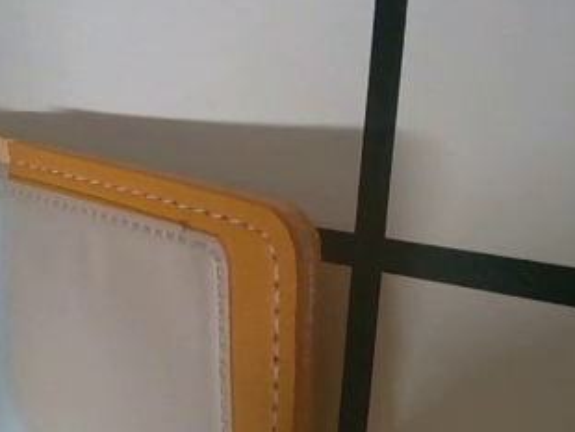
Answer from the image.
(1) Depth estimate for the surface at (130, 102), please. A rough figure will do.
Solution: Approximately 11 centimeters.
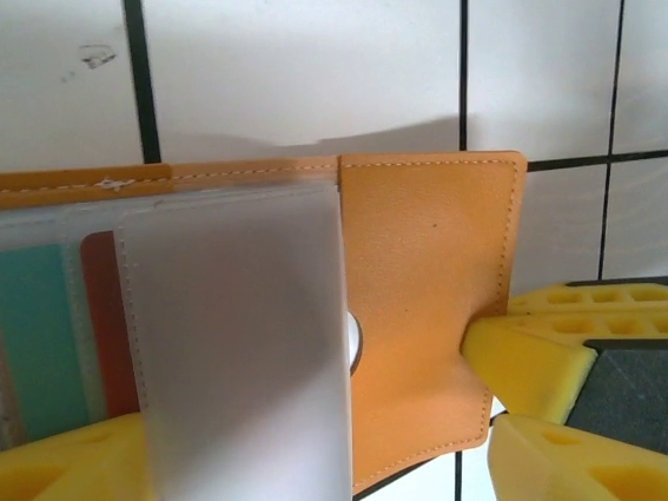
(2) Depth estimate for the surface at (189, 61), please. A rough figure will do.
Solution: Approximately 10 centimeters.
